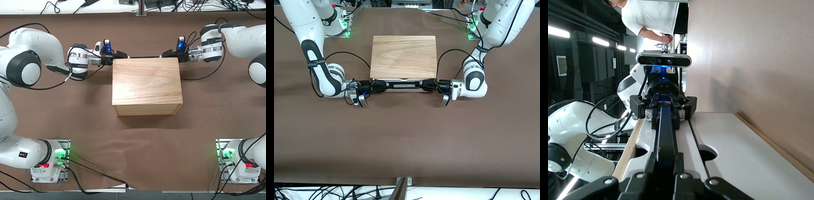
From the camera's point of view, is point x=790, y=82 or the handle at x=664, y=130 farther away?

Point x=790, y=82.

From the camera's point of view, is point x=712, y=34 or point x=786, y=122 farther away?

Point x=712, y=34.

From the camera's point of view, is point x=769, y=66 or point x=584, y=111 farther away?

Point x=584, y=111.

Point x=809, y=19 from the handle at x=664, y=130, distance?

198 mm.

